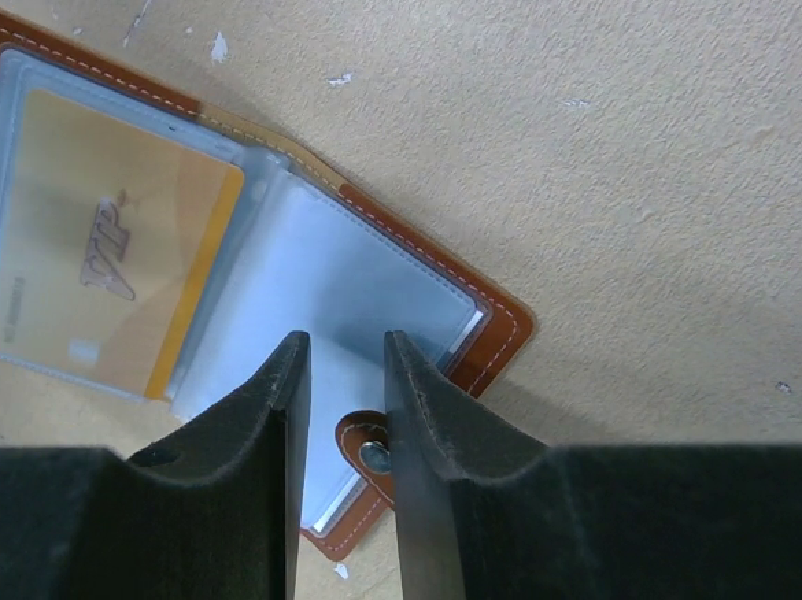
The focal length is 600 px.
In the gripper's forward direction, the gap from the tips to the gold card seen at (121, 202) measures 1in.
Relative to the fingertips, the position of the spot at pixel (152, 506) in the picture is lower.
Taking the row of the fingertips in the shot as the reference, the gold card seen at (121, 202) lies above it.
